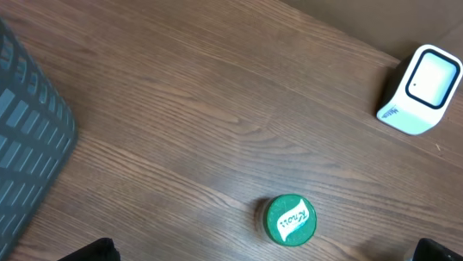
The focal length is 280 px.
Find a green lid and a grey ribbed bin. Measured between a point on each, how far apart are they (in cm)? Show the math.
Green lid: pixel (289, 215), depth ≈ 34.8 cm
Grey ribbed bin: pixel (25, 121), depth ≈ 25.8 cm
Difference in the image plane ≈ 27.9 cm
Depth difference = 34.8 − 25.8 = 9.0 cm
Total distance = √(difference in the image plane² + depth difference²) = √(27.9² + 9.0²) = 29.3 cm
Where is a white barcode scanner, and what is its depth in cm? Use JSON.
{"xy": [427, 77], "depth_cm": 44.9}
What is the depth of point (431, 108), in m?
0.45
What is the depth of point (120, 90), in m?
0.43
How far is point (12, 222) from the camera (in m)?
0.32
